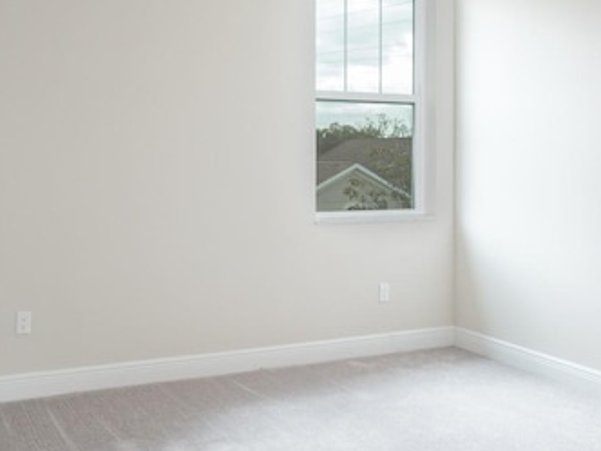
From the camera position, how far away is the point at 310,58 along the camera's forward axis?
4.54 m

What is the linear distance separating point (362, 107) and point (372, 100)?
0.07m

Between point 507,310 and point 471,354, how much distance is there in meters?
0.41

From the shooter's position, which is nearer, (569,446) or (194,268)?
(569,446)

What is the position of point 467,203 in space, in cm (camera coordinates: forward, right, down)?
(503, 110, -15)

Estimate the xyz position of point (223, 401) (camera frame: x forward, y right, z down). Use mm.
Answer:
(3906, -402, 902)

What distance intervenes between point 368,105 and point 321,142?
1.41ft

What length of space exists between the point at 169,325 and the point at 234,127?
1192 mm

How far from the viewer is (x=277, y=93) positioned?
14.6ft

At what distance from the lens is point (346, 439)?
343 centimetres

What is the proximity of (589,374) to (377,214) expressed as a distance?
1520mm

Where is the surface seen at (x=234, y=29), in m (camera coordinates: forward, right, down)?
(4.28, -0.39, -1.14)

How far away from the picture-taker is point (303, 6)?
449 cm

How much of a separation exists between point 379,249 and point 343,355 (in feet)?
2.34

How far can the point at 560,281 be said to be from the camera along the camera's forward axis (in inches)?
172

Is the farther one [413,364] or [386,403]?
[413,364]

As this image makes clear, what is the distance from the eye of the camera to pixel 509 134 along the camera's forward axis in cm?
466

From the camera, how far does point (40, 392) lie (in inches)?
153

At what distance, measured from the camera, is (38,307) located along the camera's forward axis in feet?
12.7

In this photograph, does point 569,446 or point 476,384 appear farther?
point 476,384

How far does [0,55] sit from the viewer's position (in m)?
3.67
